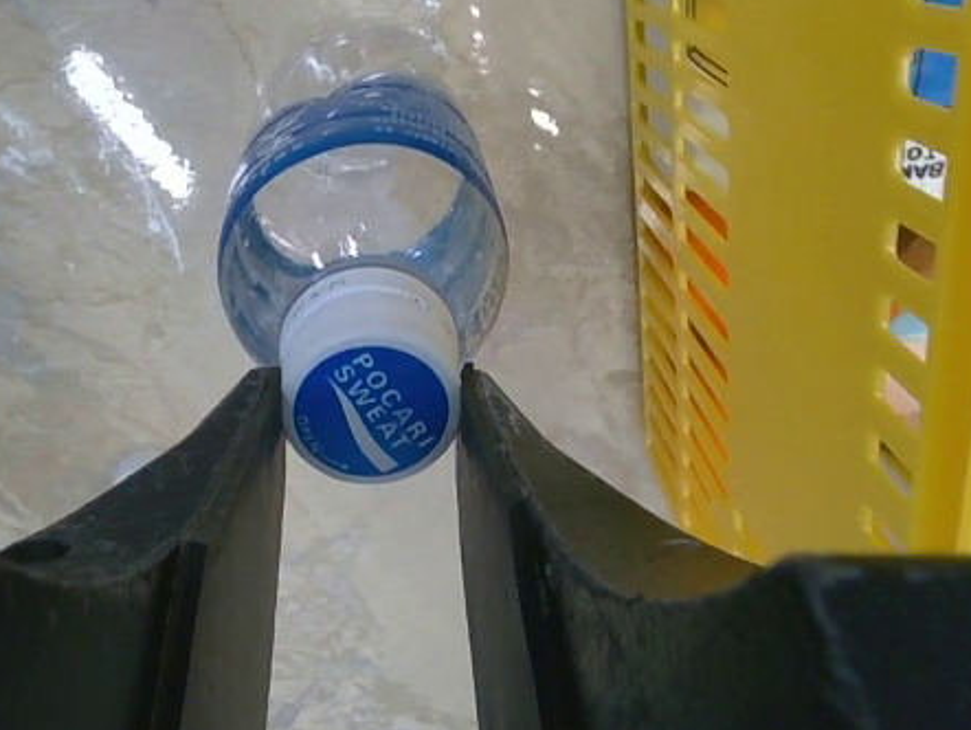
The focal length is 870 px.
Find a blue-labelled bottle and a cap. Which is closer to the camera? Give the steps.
Blue-labelled bottle: at (365, 247), depth ≈ 16.3 cm
Cap: at (370, 341), depth ≈ 13.0 cm
Comparison: 13.0 < 16.3
Answer: cap
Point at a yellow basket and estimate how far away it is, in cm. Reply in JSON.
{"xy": [853, 229], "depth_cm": 16.8}
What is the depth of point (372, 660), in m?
0.438
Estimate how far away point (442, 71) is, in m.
0.327
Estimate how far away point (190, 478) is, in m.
0.092
